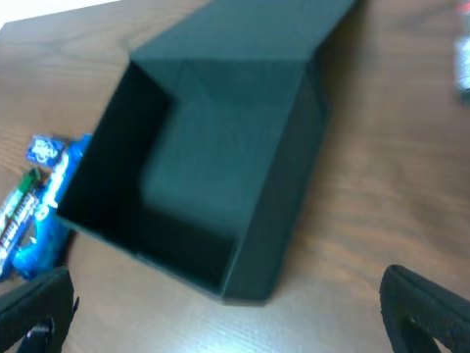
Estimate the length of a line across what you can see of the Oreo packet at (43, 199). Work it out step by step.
True span ≈ 18.7 cm
Endpoints: (11, 274), (68, 143)
Apparent span = √((68 - 11)² + (274 - 143)²) = 143 px
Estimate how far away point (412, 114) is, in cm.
26.1
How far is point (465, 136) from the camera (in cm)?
23.8
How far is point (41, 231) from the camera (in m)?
0.36
